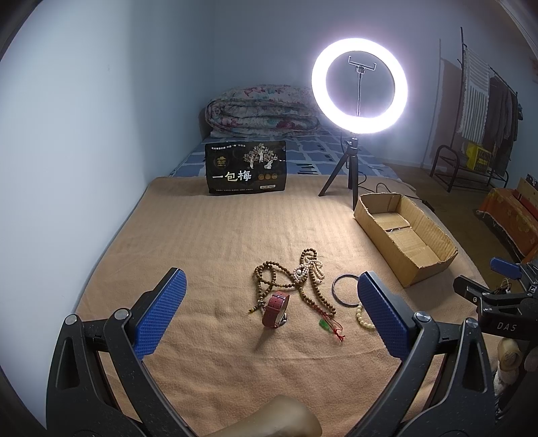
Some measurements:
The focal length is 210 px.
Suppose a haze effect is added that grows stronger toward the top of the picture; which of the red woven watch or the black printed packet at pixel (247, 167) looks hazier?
the black printed packet
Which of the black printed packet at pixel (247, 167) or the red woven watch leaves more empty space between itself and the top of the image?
the red woven watch
